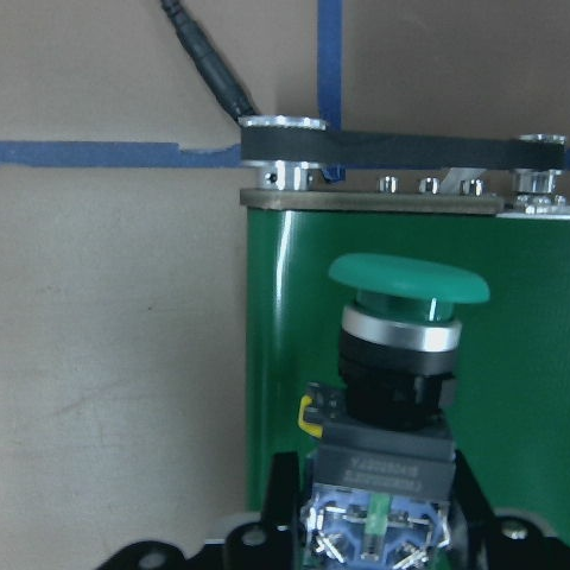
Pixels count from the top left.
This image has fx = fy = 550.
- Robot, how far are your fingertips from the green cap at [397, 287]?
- Around 2.5 inches to the green cap at [397, 287].
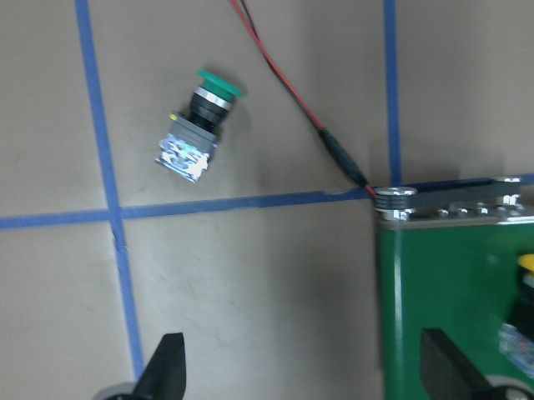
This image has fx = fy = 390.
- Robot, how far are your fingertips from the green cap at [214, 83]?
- Around 7.6 inches to the green cap at [214, 83].
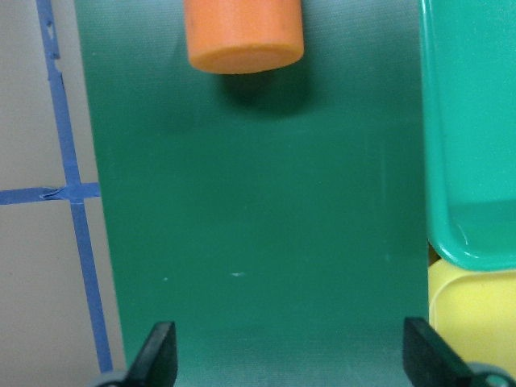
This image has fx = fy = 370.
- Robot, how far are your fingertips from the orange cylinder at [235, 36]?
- Around 4.6 inches to the orange cylinder at [235, 36].
